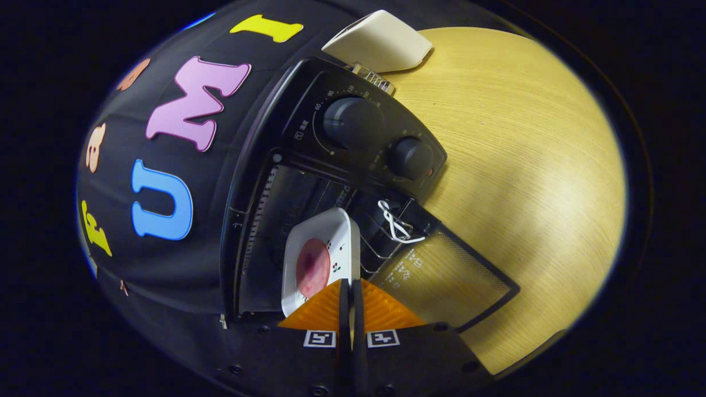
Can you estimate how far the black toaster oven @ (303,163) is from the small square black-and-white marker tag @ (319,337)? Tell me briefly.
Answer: About 109 millimetres apart.
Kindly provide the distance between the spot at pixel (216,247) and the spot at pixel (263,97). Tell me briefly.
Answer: ~660 millimetres
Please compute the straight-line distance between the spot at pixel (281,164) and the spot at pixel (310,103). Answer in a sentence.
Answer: The distance is about 45 millimetres.
